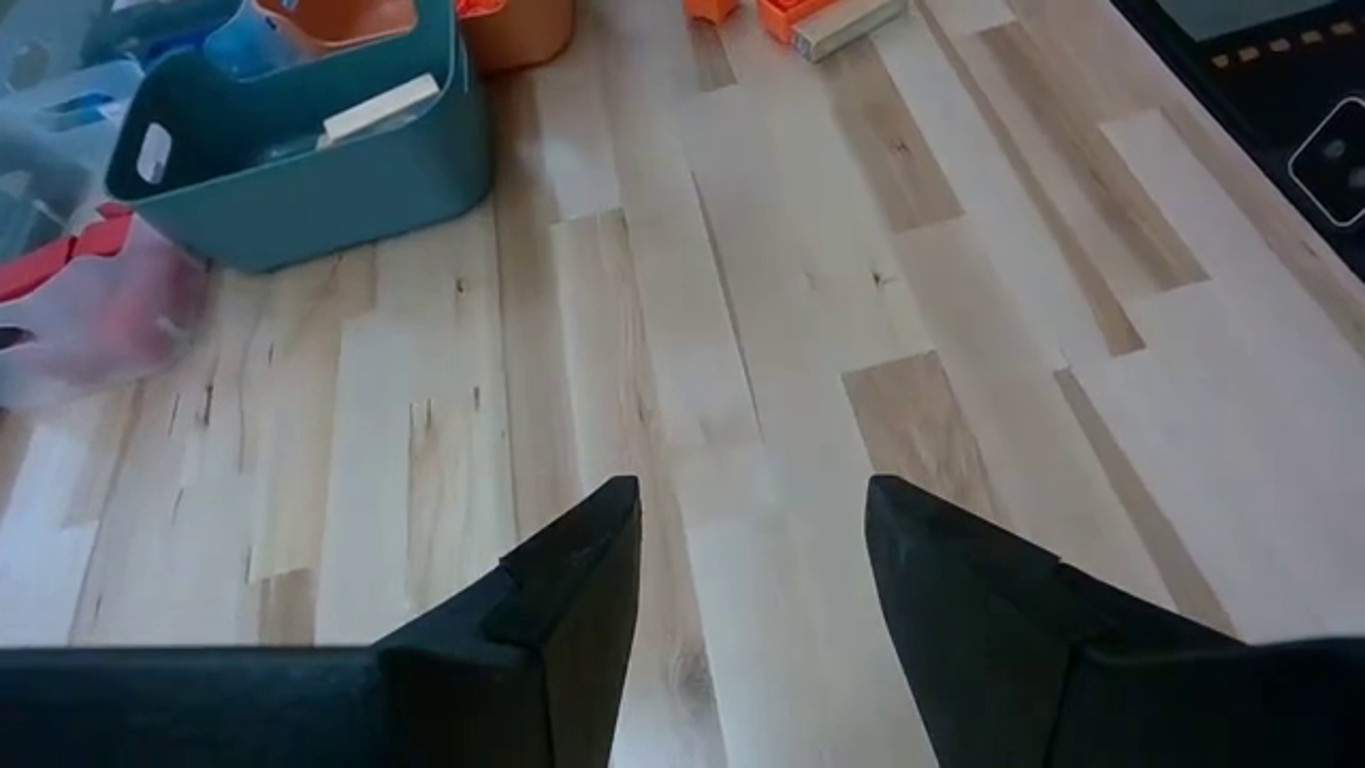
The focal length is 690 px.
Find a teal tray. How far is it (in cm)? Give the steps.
Location: (263, 201)
Edges: (110, 187), (484, 104)
Size in pixels = √((484 − 110)² + (187 − 104)²) = 383 px
Actual size ≈ 21.1 cm
Depth = focal length × actual size ÷ size in pixels = 690 × 21.1 ÷ 383 = 38.0 cm
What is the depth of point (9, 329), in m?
0.370
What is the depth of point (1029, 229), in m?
0.353
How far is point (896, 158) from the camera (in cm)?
39.3
